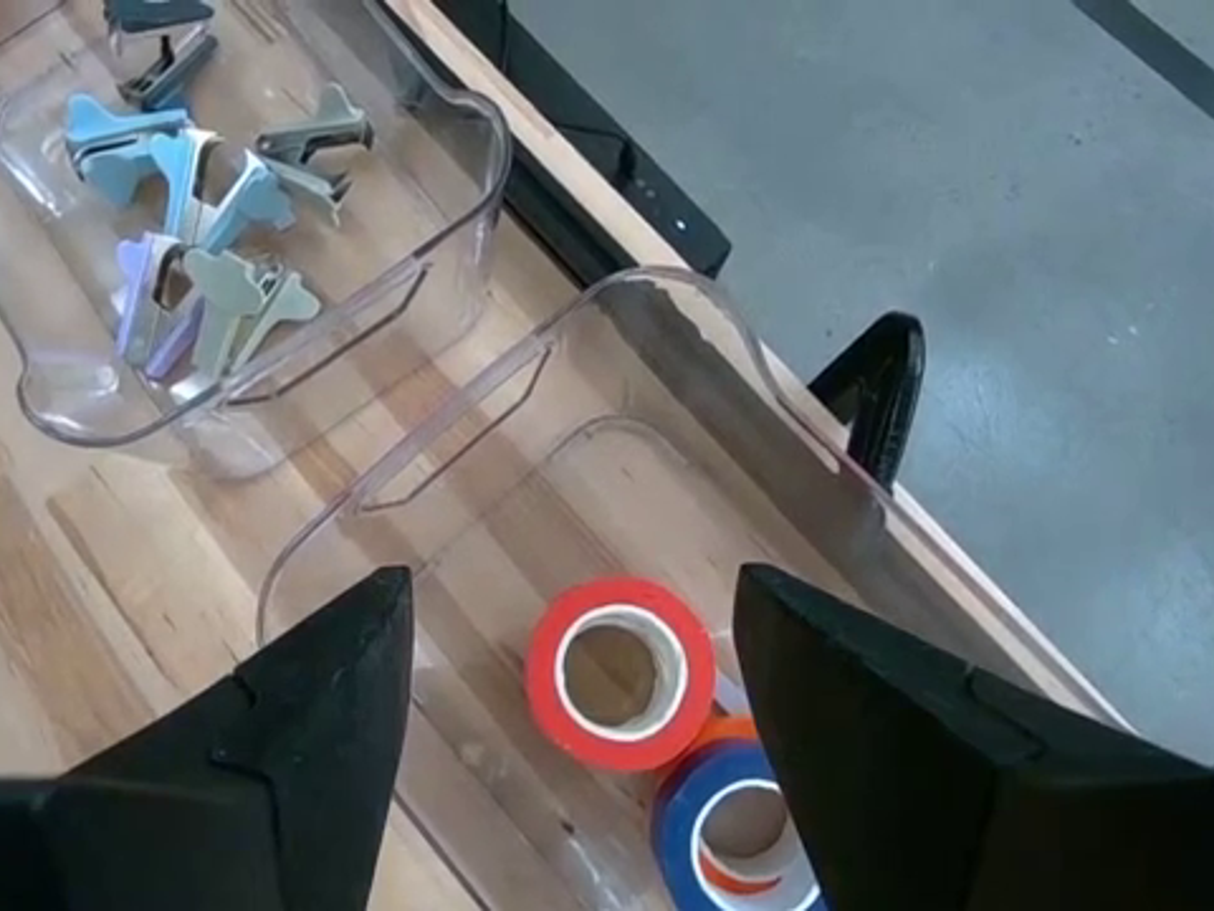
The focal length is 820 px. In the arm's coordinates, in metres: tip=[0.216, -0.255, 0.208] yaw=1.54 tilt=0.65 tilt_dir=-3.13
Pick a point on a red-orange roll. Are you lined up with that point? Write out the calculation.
Red-orange roll: pixel (613, 671)
Spot straight below the gripper: (556, 659)
Gap right in the image ≈ 0.023 m
Gap up in the image ≈ -0.001 m
Image right, in the arm's axes = (cos(yaw), sin(yaw)) = (cos(1.54), sin(1.54)) = (0.031, 1.000)
Image up, in the arm's axes = (-sin(yaw), cos(yaw)) = (-1.000, 0.031)
Move = gap right × image right + gap up × image up = 0.023 × (0.031, 1.000) + (-0.001) × (-1.000, 0.031) = (0.002, 0.023) m
New position = tip + move = (0.216, -0.255) + (0.002, 0.023) = (0.218, -0.232) m
Length of the move = √(0.002² + 0.023²) = 0.023 m
Lined up (within 0.02 m)? 0.023 ≥ 0.02, so no
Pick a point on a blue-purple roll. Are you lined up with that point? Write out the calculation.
Blue-purple roll: pixel (734, 823)
Spot straight below the gripper: (556, 659)
Gap right in the image ≈ 0.063 m
Gap up in the image ≈ -0.054 m
Image right, in the arm's axes = (cos(yaw), sin(yaw)) = (cos(1.54), sin(1.54)) = (0.031, 1.000)
Image up, in the arm's axes = (-sin(yaw), cos(yaw)) = (-1.000, 0.031)
Move = gap right × image right + gap up × image up = 0.063 × (0.031, 1.000) + (-0.054) × (-1.000, 0.031) = (0.056, 0.061) m
New position = tip + move = (0.216, -0.255) + (0.056, 0.061) = (0.272, -0.194) m
Length of the move = √(0.056² + 0.061²) = 0.083 m
Lined up (within 0.02 m)? 0.083 ≥ 0.02, so no
